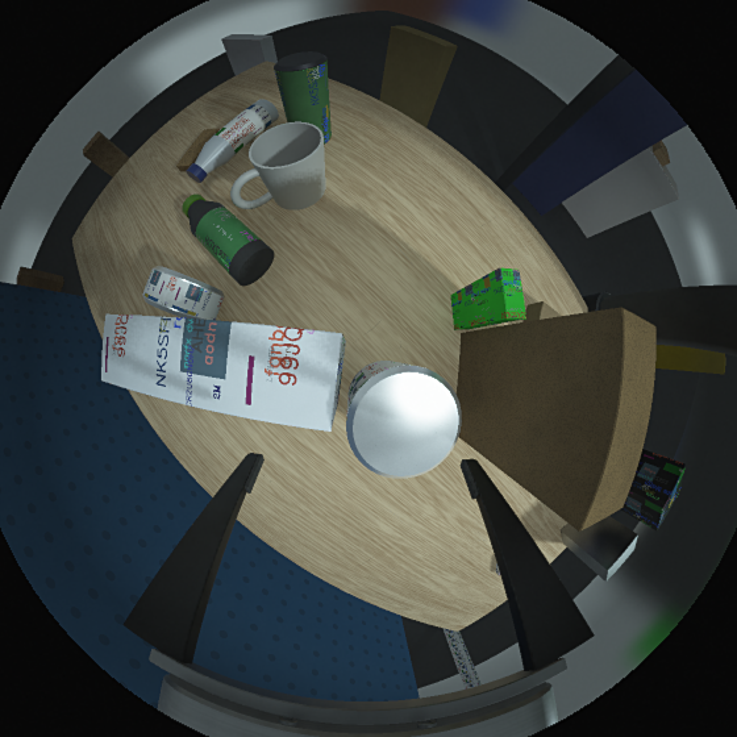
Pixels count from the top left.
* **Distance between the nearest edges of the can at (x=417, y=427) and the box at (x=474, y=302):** 6.6 cm
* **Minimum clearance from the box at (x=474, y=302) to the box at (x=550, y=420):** 0.3 cm
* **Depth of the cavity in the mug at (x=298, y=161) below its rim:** 7.9 cm
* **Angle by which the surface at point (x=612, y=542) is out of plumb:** 0 degrees
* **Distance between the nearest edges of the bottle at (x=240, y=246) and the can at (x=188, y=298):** 1.7 cm
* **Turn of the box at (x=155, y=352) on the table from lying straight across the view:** 7 degrees
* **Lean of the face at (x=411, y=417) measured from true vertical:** 90 degrees
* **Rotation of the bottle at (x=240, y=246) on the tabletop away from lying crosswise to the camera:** 44 degrees
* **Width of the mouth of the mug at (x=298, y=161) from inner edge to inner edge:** 6.6 cm
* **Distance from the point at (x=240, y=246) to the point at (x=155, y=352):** 11.9 cm
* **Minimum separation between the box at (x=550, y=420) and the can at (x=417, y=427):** 4.2 cm
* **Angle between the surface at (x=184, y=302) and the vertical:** 45 degrees
